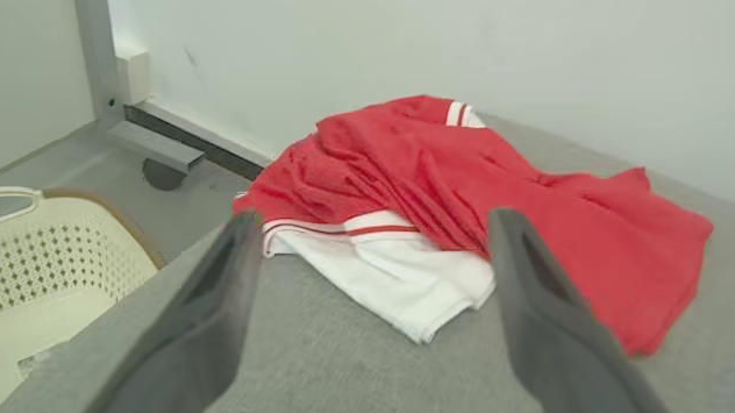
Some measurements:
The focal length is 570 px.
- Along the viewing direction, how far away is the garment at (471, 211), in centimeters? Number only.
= 33.9
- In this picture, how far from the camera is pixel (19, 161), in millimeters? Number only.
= 814
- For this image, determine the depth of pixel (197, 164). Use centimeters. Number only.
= 92.8
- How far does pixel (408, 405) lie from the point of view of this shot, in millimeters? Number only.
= 268
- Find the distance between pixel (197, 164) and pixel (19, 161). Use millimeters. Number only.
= 257
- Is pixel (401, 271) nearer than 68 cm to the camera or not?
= Yes.
